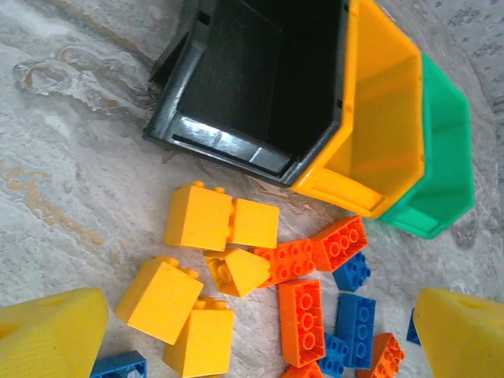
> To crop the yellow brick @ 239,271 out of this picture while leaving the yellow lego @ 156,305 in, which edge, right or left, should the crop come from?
Right
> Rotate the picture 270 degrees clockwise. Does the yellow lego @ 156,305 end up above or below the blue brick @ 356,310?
Below
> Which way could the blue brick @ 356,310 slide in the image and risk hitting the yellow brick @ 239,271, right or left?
Left
